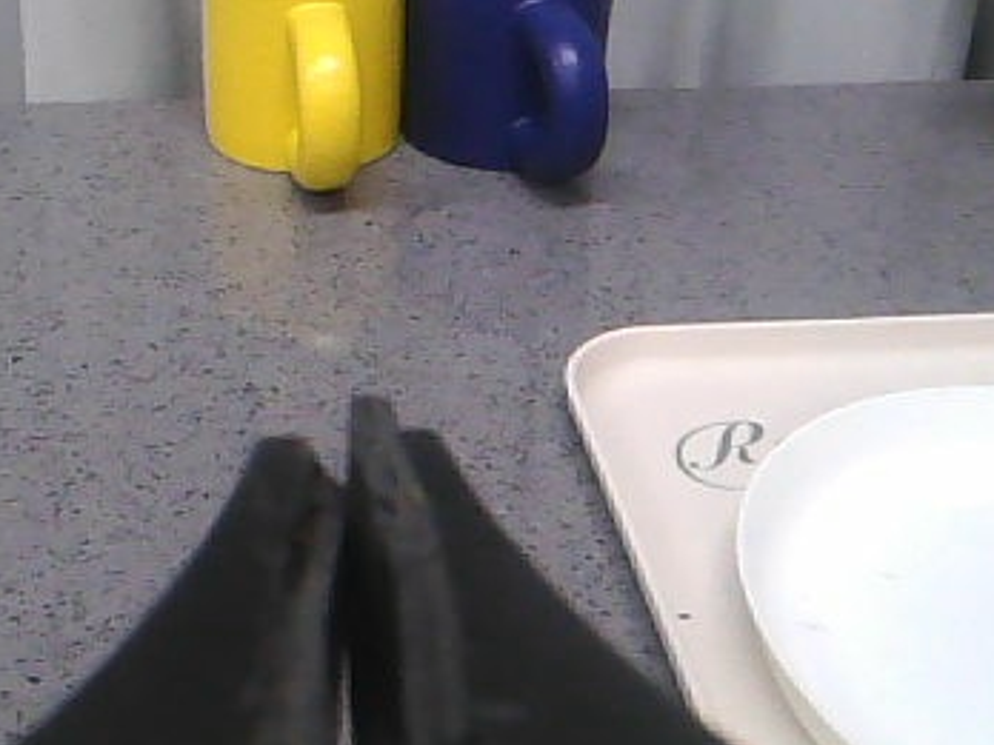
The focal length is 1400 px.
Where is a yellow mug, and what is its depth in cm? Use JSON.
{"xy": [301, 7], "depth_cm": 56.4}
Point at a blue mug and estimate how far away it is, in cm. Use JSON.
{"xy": [504, 84], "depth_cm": 58.3}
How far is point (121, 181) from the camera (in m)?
0.595
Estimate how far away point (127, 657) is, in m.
0.081
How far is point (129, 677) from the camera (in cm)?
7.9
